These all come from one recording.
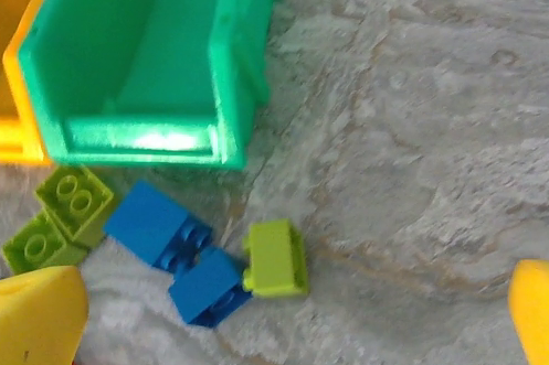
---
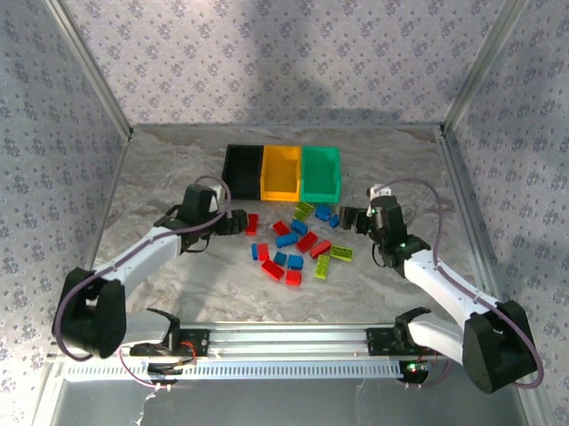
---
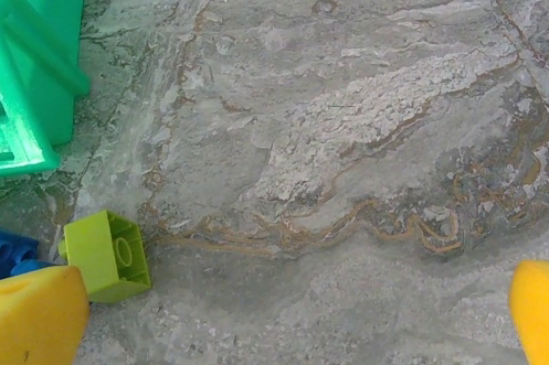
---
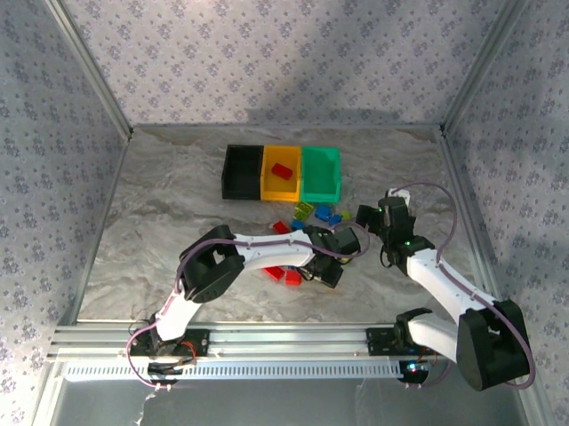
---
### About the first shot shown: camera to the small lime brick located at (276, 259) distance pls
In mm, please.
195 millimeters

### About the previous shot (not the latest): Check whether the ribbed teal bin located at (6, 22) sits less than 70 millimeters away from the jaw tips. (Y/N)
N

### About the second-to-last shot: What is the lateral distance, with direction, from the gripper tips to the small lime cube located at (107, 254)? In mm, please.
left by 76 millimeters

